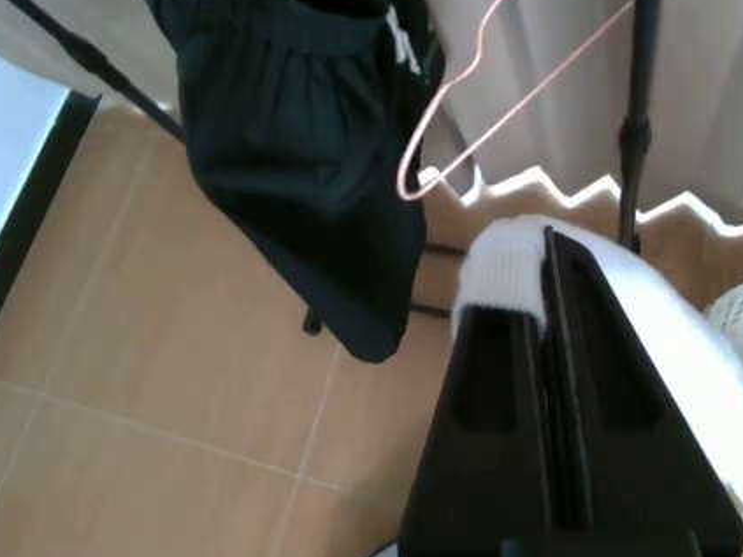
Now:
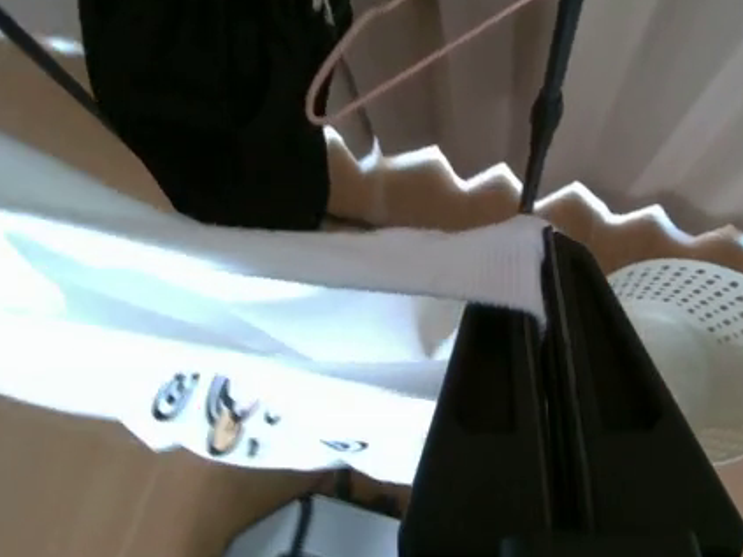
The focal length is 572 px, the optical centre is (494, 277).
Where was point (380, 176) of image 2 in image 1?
[483, 204]
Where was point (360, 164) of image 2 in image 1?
[462, 197]
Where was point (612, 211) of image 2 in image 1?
[726, 223]
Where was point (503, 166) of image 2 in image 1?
[607, 179]
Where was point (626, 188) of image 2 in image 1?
[738, 199]
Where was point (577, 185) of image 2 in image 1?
[687, 196]
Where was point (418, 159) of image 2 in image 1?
[521, 182]
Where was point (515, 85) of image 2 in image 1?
[610, 105]
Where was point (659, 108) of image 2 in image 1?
out of view
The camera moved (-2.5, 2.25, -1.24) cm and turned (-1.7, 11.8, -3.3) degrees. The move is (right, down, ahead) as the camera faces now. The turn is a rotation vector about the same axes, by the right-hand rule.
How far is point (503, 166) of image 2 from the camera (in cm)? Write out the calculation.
Same point in image 1: (607, 179)
Lens distortion: small
Without the rotation = (607, 179) rotated by (1.7, -11.8, 3.3) degrees = (494, 167)
Parallax in x = 494 - 503 = -9 px, too small to triangulate
Depth by eye ≈ 144.4 cm
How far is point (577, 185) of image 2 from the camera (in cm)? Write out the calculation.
Same point in image 1: (687, 196)
Lens distortion: small
Without the rotation = (687, 196) rotated by (1.7, -11.8, 3.3) degrees = (568, 190)
Parallax in x = 568 - 577 = -9 px, too small to triangulate
Depth by eye ≈ 145.7 cm
